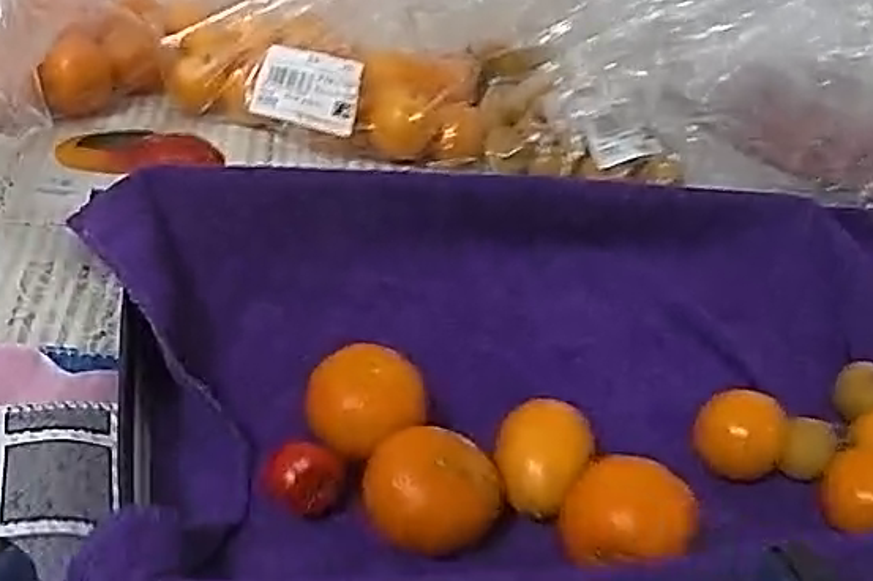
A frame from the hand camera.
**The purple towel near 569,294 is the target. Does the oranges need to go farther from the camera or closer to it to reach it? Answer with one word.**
Farther.

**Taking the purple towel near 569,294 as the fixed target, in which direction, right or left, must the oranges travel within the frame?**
Right.

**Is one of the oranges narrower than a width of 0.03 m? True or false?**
False.

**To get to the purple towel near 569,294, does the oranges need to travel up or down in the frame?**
Up.

